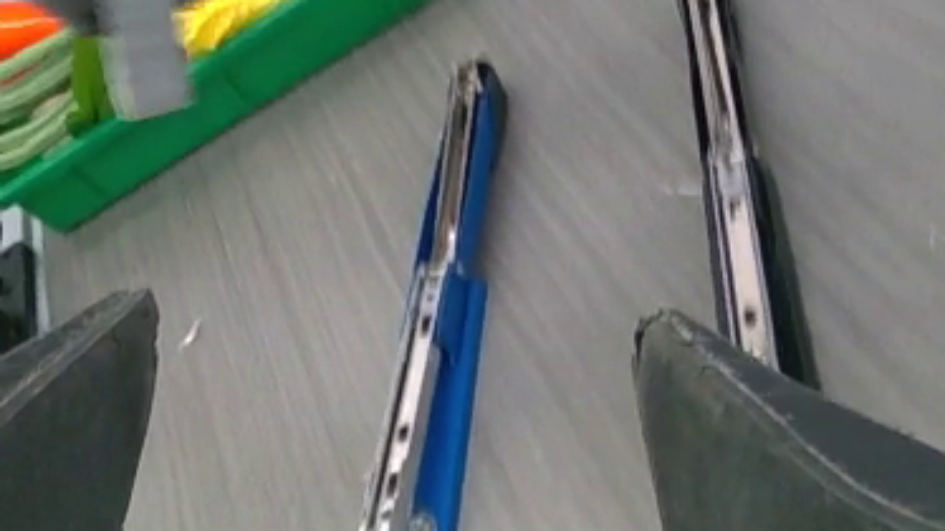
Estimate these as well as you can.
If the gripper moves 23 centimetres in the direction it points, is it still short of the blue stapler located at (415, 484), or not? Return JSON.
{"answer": false}
